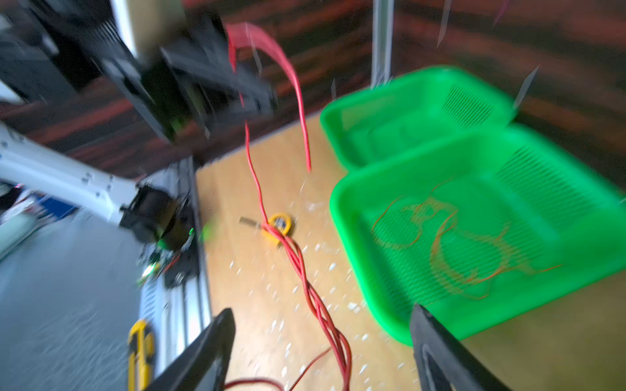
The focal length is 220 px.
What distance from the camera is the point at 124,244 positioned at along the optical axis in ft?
1.79

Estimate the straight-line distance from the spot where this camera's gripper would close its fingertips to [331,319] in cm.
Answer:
30.3

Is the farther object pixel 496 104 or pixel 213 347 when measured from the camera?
pixel 496 104

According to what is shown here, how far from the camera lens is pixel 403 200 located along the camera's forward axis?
455 millimetres

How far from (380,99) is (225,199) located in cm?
48.5

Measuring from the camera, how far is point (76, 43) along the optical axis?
7.64 inches

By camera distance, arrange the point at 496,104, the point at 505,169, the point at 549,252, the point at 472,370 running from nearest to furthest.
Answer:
the point at 472,370
the point at 549,252
the point at 505,169
the point at 496,104

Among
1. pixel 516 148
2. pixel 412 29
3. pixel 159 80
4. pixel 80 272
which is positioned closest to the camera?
pixel 159 80

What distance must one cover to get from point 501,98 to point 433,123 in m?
0.15

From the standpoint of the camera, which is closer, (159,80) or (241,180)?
(159,80)

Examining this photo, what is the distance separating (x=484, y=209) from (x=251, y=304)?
0.47 m

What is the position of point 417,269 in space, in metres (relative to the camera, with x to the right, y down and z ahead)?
(0.173, 0.122, 0.376)

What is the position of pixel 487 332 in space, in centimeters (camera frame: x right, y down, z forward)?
(24.5, 18.7, 31.5)

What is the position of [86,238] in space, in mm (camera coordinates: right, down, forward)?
(-617, 113, 583)

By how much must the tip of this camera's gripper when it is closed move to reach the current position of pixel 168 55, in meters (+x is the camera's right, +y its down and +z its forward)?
(-0.107, -0.143, 0.061)

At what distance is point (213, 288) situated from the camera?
17.24 inches

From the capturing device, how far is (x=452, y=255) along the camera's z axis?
378mm

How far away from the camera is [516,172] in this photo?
39.9cm

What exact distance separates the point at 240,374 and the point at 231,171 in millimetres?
463

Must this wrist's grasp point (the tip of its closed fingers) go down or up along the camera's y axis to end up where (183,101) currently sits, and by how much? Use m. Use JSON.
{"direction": "up", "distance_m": 0.123}

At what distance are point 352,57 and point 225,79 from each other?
2.409 feet

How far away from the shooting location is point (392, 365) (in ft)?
1.02

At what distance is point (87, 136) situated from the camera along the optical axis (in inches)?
22.92

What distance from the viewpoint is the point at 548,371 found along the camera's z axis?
0.917 feet

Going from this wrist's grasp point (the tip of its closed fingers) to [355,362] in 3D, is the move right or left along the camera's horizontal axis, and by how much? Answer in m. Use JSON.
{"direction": "right", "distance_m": 0.056}

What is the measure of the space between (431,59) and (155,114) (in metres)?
0.71
